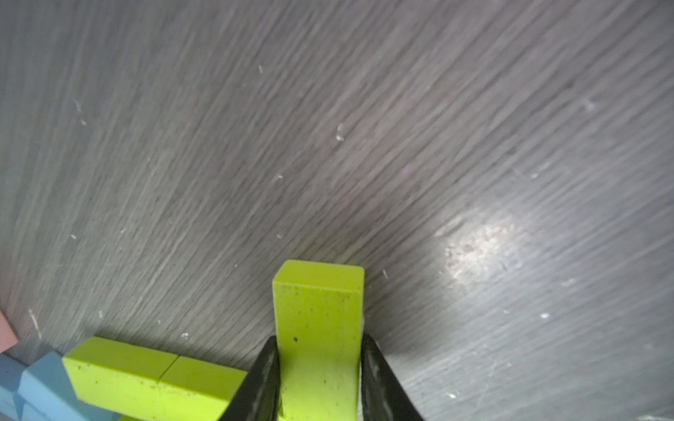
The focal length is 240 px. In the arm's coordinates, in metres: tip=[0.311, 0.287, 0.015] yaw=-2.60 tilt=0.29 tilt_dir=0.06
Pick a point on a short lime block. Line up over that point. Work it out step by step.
Short lime block: pixel (318, 302)
Spot straight below the gripper: (328, 346)
Offset right in the image ≈ 0.001 m
Offset up in the image ≈ 0.030 m
Image right, in the arm's axes = (cos(yaw), sin(yaw)) = (cos(-2.60), sin(-2.60)) = (-0.857, -0.516)
Image up, in the arm's axes = (-sin(yaw), cos(yaw)) = (0.516, -0.857)
Move = offset right · image right + offset up · image up = 0.001 · (-0.857, -0.516) + 0.030 · (0.516, -0.857) = (0.015, -0.026) m
Target = tip + move = (0.311, 0.287) + (0.015, -0.026) = (0.326, 0.261) m
Distance to move = √(0.015² + (-0.026)²) = 0.030 m
Lined up to begin with (within 0.02 m)? 0.030 ≥ 0.02, so no
